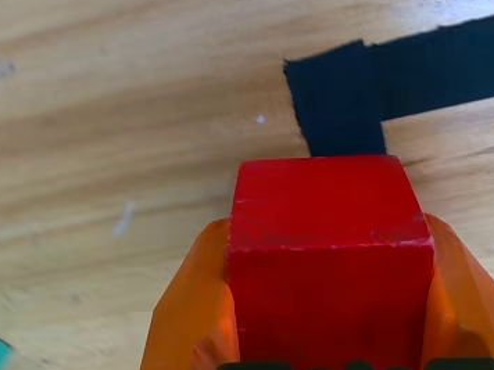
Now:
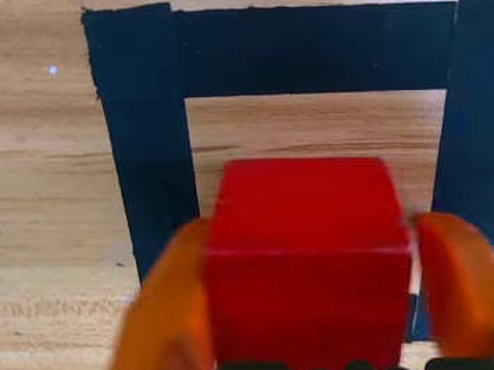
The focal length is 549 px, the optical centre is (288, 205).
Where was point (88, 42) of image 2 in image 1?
[290, 89]
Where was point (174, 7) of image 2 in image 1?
[366, 42]
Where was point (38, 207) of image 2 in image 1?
hidden
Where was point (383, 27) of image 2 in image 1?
out of view
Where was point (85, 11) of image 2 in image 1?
[286, 63]
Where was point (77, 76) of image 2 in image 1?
[282, 121]
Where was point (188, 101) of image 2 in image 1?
[384, 124]
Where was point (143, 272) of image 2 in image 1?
hidden
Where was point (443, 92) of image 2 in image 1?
out of view
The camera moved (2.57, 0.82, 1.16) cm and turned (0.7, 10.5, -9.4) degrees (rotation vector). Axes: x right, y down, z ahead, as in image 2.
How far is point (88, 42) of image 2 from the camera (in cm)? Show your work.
In image 1: (290, 89)
Lens distortion: small
With the camera's turn undone = (290, 89) rotated by (-0.7, -10.5, 9.4) degrees = (208, 88)
Parallax in x = 208 - 88 = 120 px
Pixels from centre = 208 - 288 = -80 px
Depth = (focal length * move right - pixels from centre * move ahead) / parallax = (549 * 2.57 - (-80) * 1.16) / 120 = (1410.93 - (-92.8)) / 120 = 1503.73 / 120 = 12.5 cm
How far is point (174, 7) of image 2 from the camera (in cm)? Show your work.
In image 1: (366, 42)
Lens distortion: small
With the camera's turn undone = (366, 42) rotated by (-0.7, -10.5, 9.4) degrees = (290, 58)
Parallax in x = 290 - 174 = 116 px
Pixels from centre = 290 - 288 = 2 px
Depth = (focal length * move right - pixels from centre * move ahead) / parallax = (549 * 2.57 - 2 * 1.16) / 116 = (1410.93 - 2.32) / 116 = 1408.61 / 116 = 12.1 cm
